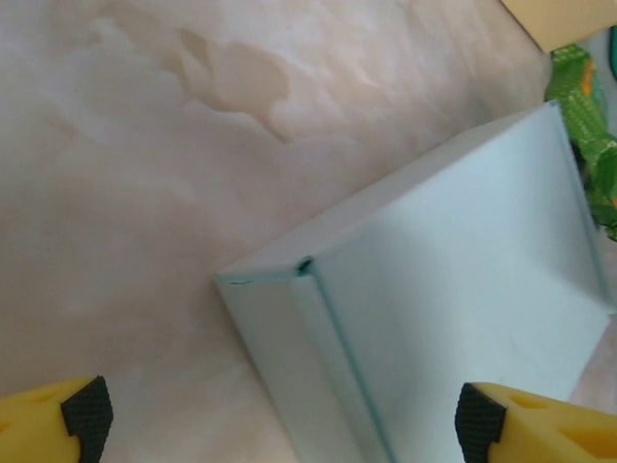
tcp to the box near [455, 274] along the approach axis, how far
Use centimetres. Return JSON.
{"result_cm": 3.1}
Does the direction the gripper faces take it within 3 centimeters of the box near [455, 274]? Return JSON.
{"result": false}
